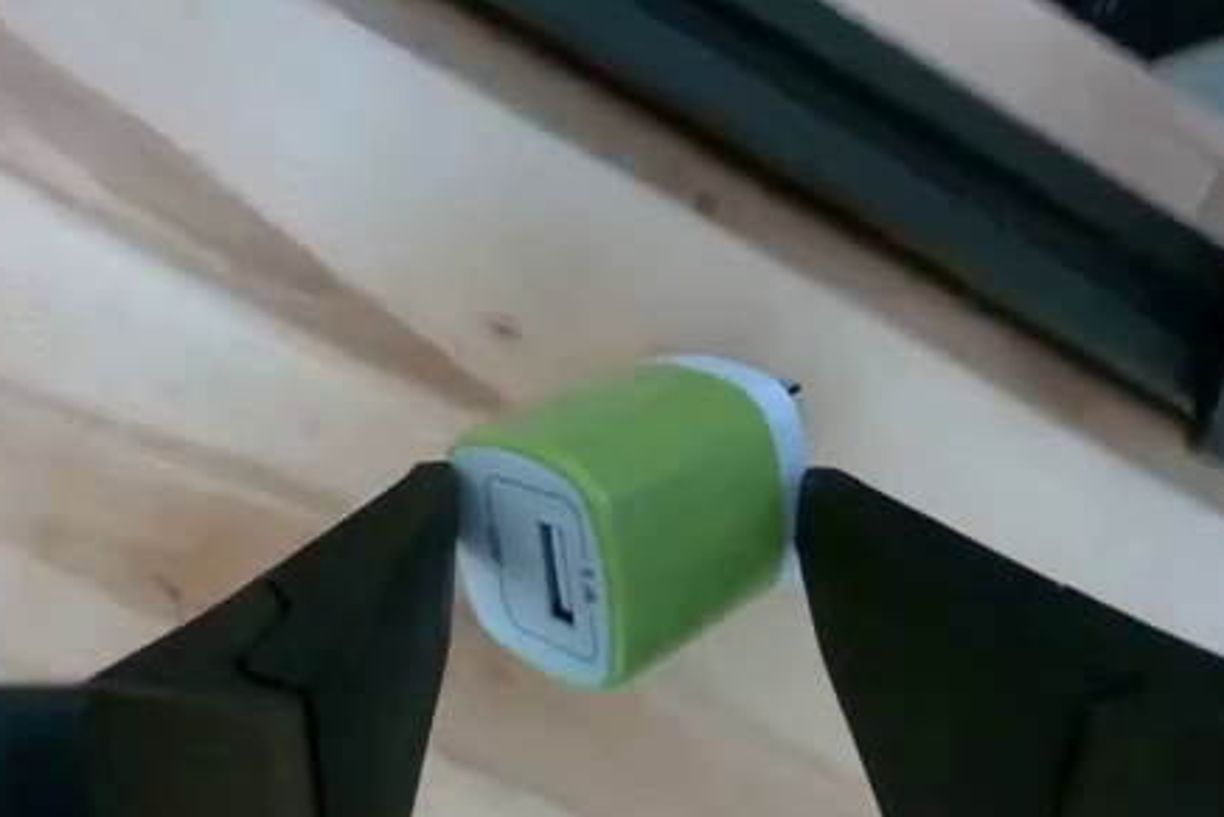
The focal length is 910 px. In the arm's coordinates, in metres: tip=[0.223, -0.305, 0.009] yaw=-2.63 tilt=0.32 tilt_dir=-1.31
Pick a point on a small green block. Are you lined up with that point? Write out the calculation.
Small green block: pixel (630, 554)
Going straight down, the gripper lands at: (636, 504)
Offset right in the picture ≈ -0.003 m
Offset up in the picture ≈ -0.002 m
Picture right, in the arm's axes = (cos(yaw), sin(yaw)) = (cos(-2.63), sin(-2.63)) = (-0.872, -0.490)
Picture up, in the arm's axes = (-sin(yaw), cos(yaw)) = (0.490, -0.872)
Move = offset right · picture right + offset up · picture up = -0.003 · (-0.872, -0.490) + (-0.002) · (0.490, -0.872) = (0.002, 0.003) m
Target = tip + move = (0.223, -0.305) + (0.002, 0.003) = (0.225, -0.302) m
Length of the move = √(0.002² + 0.003²) = 0.004 m
Lined up (within 0.02 m)? 0.004 < 0.02, so yes
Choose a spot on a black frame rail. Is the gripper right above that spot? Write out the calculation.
Black frame rail: pixel (826, 108)
Going straight down, the gripper lands at: (636, 504)
Offset right in the picture ≈ 0.024 m
Offset up in the picture ≈ 0.049 m
Picture right, in the arm's axes = (cos(yaw), sin(yaw)) = (cos(-2.63), sin(-2.63)) = (-0.872, -0.490)
Picture up, in the arm's axes = (-sin(yaw), cos(yaw)) = (0.490, -0.872)
Move = offset right · picture right + offset up · picture up = 0.024 · (-0.872, -0.490) + 0.049 · (0.490, -0.872) = (0.003, -0.054) m
Target = tip + move = (0.223, -0.305) + (0.003, -0.054) = (0.226, -0.359) m
Length of the move = √(0.003² + (-0.054)²) = 0.054 m
Lined up (within 0.02 m)? 0.054 ≥ 0.02, so no
